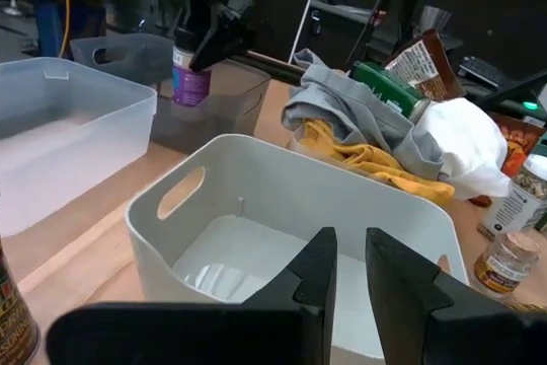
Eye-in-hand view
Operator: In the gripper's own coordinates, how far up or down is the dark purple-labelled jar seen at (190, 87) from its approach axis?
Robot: Up 3.0 cm
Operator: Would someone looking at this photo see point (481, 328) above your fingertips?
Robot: No
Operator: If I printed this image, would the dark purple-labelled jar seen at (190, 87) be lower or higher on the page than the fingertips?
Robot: Higher
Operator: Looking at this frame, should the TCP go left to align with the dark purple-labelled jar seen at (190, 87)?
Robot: Yes
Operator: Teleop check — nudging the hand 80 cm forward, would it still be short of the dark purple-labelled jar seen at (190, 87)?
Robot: No
